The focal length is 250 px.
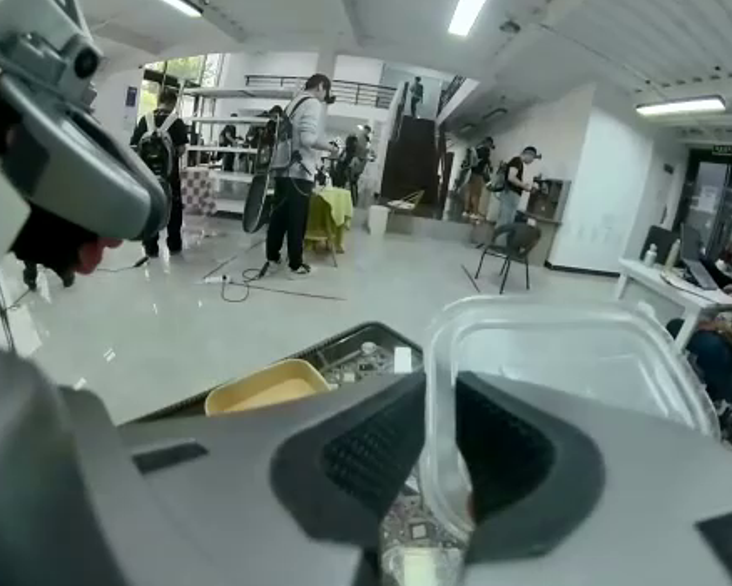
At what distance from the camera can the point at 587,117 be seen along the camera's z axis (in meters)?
1.828

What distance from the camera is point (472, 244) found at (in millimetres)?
3509

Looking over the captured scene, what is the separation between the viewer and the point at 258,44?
2.766 m

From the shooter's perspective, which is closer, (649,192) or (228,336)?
(228,336)

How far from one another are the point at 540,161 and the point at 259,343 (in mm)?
4175

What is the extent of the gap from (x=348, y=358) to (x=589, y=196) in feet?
11.781

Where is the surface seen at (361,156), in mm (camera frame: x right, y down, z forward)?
(-164, -2262, 3894)

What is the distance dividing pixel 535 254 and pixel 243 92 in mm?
4744

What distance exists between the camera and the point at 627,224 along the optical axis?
2.253 metres

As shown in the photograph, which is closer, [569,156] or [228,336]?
[228,336]

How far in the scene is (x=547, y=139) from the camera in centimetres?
266.0

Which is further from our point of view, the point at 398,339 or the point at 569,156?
the point at 569,156

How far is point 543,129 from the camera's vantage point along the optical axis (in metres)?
2.698

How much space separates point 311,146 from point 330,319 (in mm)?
1214

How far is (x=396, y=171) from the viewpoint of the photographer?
500.6 cm

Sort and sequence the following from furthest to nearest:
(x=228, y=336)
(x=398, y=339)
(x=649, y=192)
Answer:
1. (x=649, y=192)
2. (x=228, y=336)
3. (x=398, y=339)

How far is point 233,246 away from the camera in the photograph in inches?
106.73

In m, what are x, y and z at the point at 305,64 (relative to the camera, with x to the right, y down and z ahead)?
(-2.280, -6.481, 5.803)

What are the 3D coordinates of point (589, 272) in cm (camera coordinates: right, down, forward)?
(314.4, -17.0, 269.0)

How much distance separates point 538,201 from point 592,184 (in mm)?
833

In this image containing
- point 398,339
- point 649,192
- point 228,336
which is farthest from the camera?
point 649,192

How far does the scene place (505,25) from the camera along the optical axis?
3.701 ft

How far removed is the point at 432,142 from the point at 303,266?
4.293 metres
